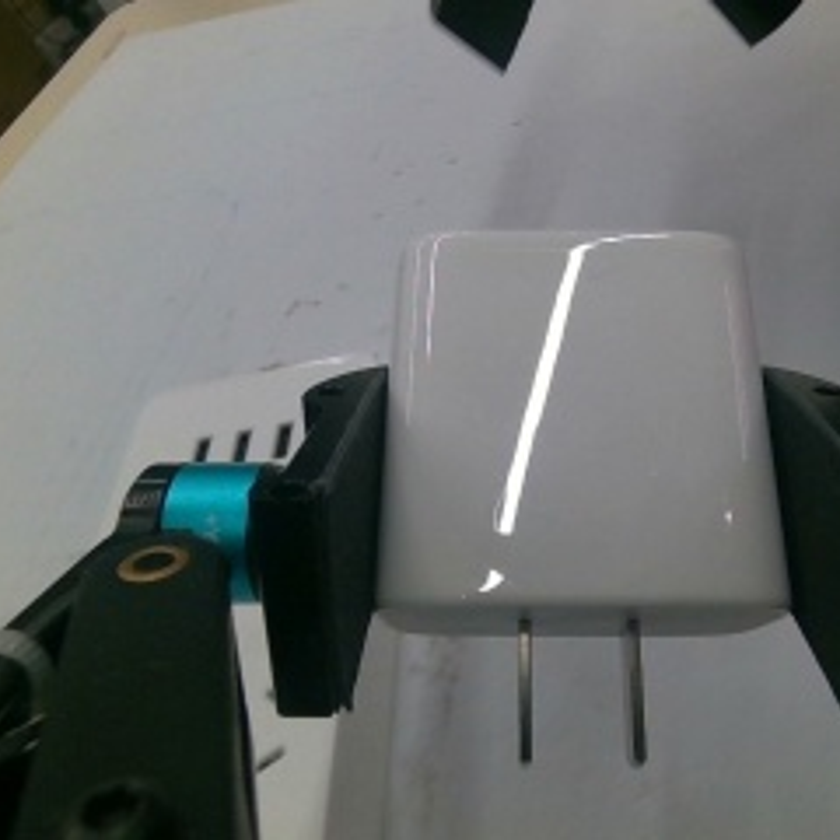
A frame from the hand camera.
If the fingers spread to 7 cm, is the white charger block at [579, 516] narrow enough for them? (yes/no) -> yes
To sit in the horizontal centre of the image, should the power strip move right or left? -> right
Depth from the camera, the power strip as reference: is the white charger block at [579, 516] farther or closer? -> closer
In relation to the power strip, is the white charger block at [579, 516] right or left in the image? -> right
